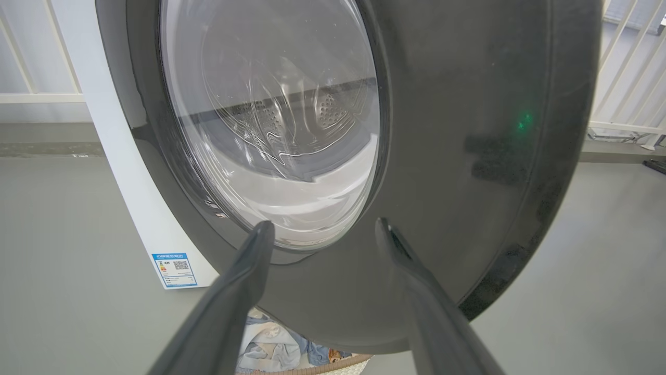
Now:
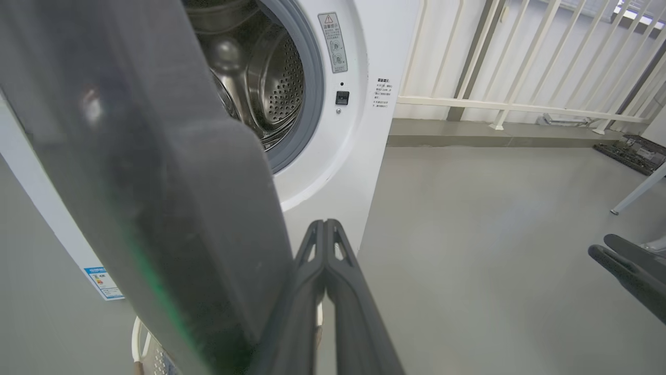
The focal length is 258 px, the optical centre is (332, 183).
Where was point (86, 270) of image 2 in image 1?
[154, 256]
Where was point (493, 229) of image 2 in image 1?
[546, 242]
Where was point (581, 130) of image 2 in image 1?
[628, 146]
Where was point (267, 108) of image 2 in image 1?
[318, 115]
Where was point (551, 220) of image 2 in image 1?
[607, 234]
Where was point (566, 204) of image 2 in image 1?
[621, 219]
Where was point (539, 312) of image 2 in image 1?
[605, 327]
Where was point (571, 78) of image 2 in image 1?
[616, 91]
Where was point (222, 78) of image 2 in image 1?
[281, 85]
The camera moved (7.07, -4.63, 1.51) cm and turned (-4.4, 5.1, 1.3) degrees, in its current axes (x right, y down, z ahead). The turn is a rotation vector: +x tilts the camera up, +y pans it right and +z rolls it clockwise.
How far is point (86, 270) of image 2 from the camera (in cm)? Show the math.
In image 1: (154, 256)
Lens distortion: too large to triangulate
Depth by eye ≈ 45.2 cm
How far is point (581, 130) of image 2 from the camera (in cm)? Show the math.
In image 1: (628, 146)
Lens distortion: too large to triangulate
Depth by eye ≈ 158.5 cm
